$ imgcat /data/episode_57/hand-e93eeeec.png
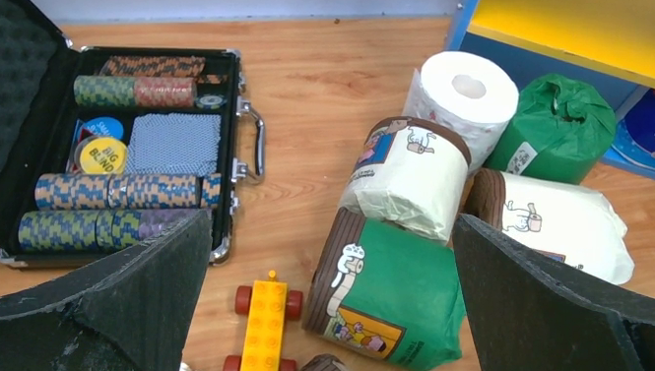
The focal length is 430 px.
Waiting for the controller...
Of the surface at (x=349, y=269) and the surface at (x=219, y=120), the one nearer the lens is the surface at (x=349, y=269).
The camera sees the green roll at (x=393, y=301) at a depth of 13 inches.
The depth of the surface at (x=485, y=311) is 5 inches.
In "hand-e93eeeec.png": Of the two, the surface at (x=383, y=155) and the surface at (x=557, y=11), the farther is the surface at (x=557, y=11).
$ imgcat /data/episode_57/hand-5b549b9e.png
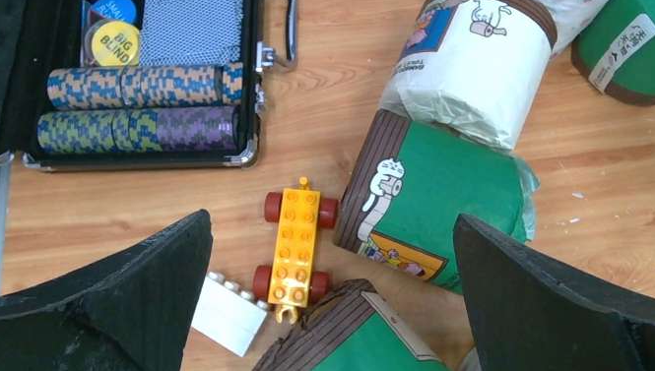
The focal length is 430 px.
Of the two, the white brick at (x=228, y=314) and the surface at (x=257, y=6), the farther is the surface at (x=257, y=6).
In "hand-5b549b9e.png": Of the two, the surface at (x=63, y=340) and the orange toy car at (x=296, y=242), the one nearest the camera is the surface at (x=63, y=340).
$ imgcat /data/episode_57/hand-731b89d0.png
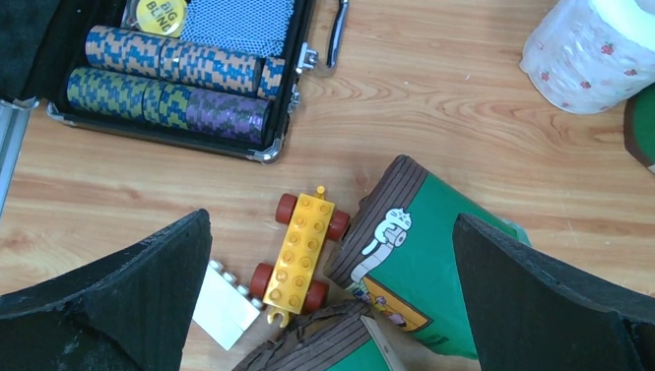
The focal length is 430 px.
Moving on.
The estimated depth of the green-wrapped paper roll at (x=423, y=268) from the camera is 11 inches.
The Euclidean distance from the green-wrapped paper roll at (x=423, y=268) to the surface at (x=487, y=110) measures 8 inches.
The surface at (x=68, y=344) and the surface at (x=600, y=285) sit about 4 inches from each other.
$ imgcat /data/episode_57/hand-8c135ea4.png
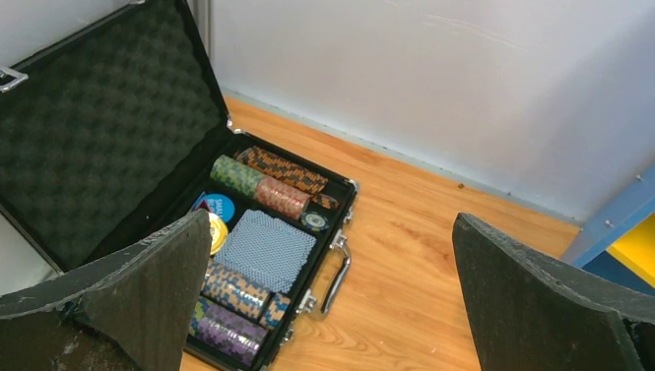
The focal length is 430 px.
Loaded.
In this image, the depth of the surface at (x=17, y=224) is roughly 15 inches.
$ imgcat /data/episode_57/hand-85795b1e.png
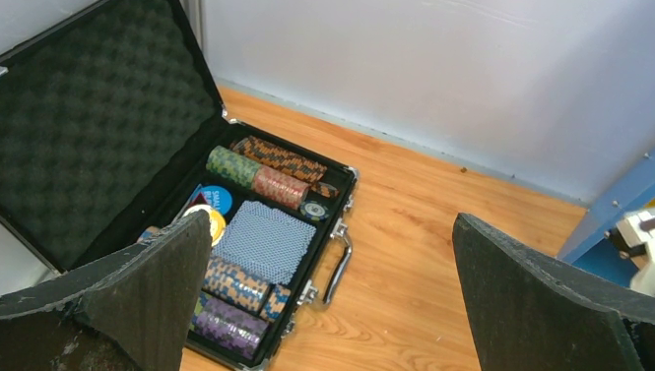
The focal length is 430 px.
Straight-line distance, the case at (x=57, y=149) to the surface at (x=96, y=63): 4 inches.
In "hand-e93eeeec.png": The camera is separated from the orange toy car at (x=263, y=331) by 15 inches.
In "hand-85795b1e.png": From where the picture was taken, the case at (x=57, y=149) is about 16 inches away.
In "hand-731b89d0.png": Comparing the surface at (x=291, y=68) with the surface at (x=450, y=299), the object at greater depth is the surface at (x=291, y=68).
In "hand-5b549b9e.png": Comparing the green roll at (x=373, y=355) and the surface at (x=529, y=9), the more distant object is the surface at (x=529, y=9).
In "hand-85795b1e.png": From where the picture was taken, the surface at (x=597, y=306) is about 3 inches away.
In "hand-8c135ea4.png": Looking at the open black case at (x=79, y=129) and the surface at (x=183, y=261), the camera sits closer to the surface at (x=183, y=261).
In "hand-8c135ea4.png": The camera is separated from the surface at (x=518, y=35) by 21 inches.
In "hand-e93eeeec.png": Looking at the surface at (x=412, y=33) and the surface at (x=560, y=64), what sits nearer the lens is the surface at (x=560, y=64).
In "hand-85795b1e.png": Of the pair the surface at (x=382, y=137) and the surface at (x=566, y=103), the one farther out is the surface at (x=382, y=137).
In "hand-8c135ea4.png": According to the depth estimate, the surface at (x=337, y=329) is 20 inches from the camera.
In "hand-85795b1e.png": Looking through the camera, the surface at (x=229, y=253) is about 20 inches away.
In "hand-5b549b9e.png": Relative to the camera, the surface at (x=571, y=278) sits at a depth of 4 inches.
